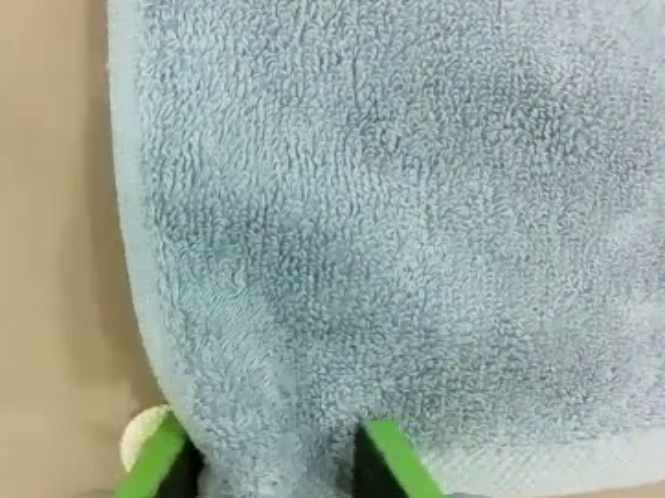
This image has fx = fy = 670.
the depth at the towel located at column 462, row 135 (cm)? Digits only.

12.8

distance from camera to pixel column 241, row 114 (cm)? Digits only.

12.3

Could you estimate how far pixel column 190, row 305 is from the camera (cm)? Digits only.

12.7

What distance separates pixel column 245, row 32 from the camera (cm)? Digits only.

11.8

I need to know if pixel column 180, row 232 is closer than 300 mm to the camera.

Yes

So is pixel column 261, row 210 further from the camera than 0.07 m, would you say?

Yes

